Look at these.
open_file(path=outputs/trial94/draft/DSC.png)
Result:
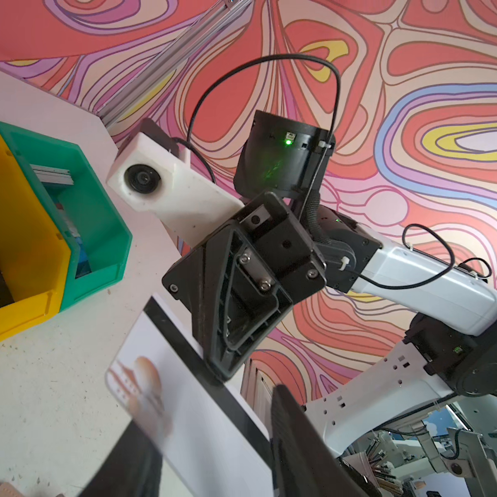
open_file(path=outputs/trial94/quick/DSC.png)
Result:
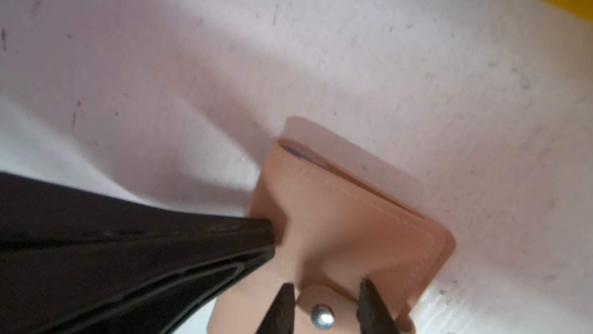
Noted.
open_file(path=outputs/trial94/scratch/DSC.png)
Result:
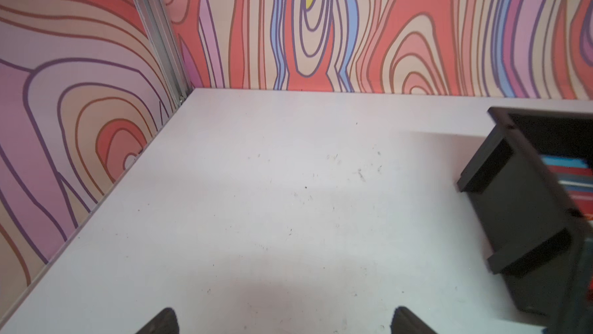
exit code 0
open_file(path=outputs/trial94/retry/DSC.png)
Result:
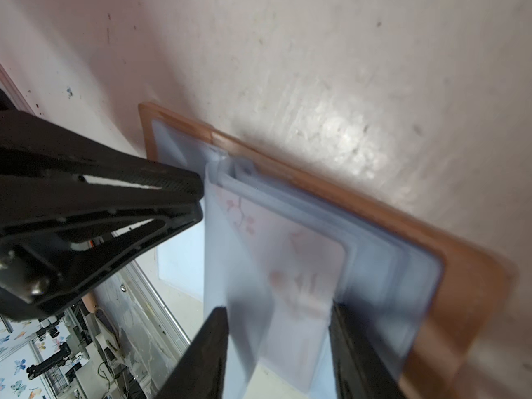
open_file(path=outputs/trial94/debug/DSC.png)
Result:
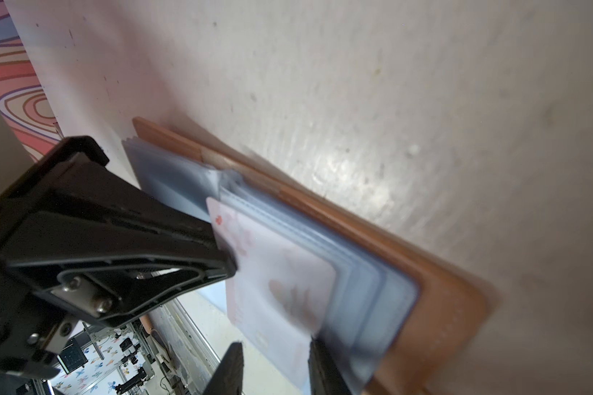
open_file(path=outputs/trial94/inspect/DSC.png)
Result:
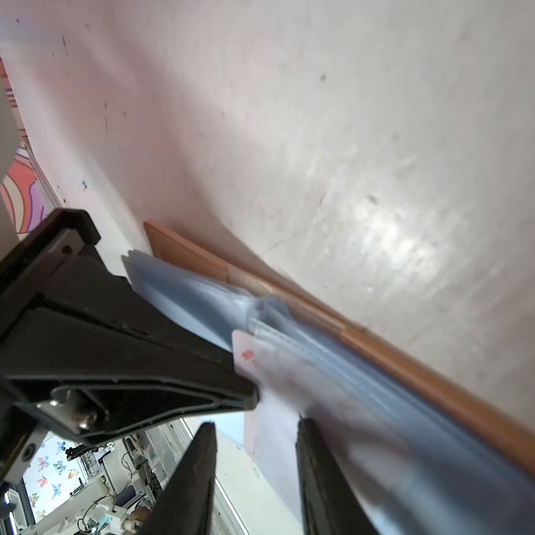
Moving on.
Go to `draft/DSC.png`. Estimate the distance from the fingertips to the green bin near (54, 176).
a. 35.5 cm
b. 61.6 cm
a. 35.5 cm
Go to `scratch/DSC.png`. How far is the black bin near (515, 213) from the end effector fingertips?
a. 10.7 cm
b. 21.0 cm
b. 21.0 cm
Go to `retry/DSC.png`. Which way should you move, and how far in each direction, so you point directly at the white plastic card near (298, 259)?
Right: 0.5 cm / up: 1.3 cm
